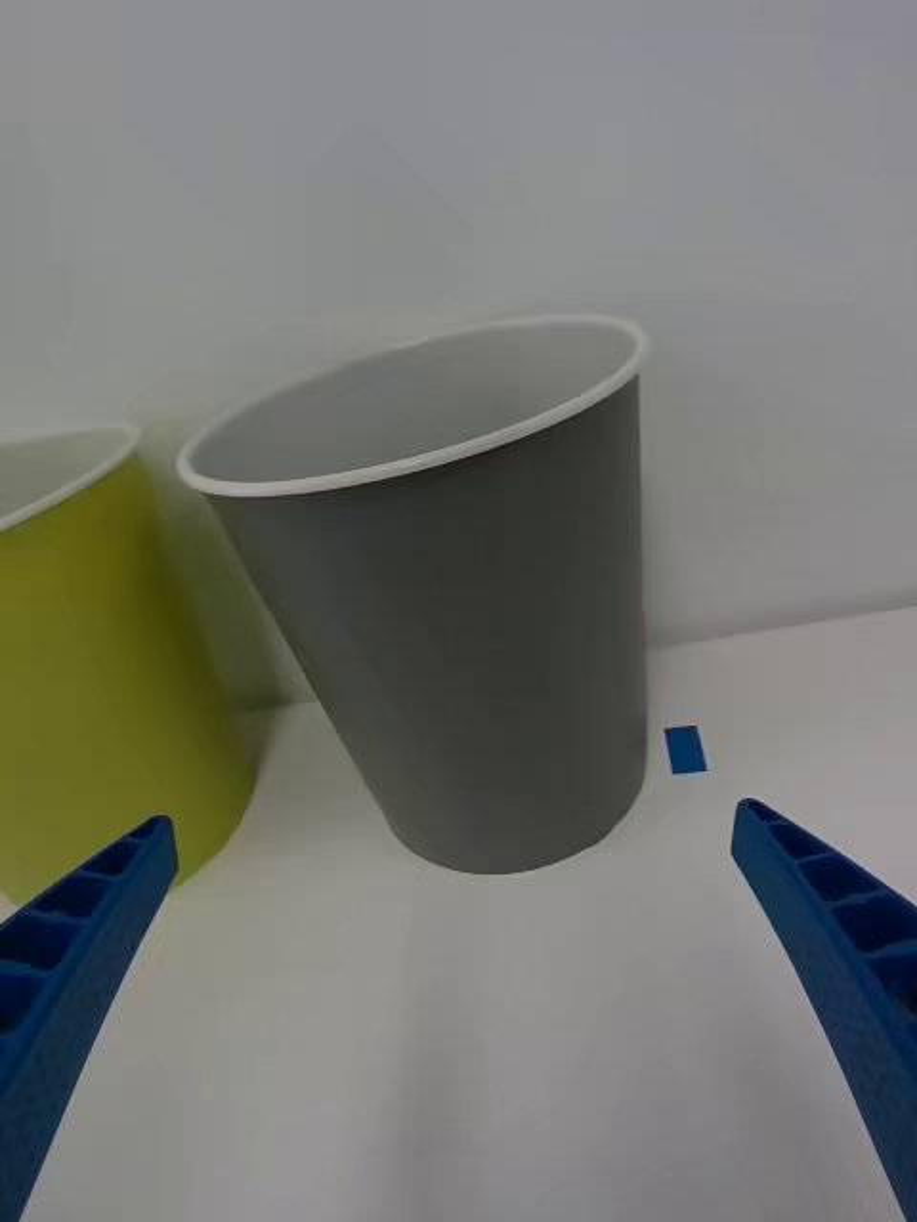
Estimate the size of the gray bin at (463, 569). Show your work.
Real size ≈ 26.8 cm
Edges: (412, 344), (412, 850)
Size in the image = 850 − 344 = 506 px
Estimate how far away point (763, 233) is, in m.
0.376
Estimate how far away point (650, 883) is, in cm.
35.7
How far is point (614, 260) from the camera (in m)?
0.385
